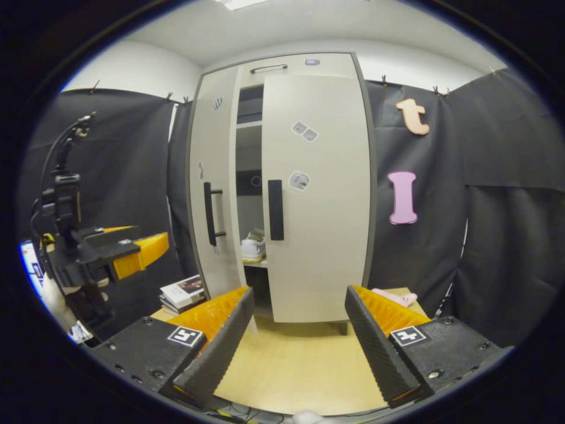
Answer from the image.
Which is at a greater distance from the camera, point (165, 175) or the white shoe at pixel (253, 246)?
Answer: My answer is point (165, 175).
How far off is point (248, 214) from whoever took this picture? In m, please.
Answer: Approximately 0.798 m.
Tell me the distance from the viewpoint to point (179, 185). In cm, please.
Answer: I'd estimate 111.8 cm.
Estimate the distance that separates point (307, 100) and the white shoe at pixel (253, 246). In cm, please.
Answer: Just about 46.5 cm.
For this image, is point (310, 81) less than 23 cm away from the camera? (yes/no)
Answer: No
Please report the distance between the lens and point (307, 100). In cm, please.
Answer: About 38.2 cm from the camera.
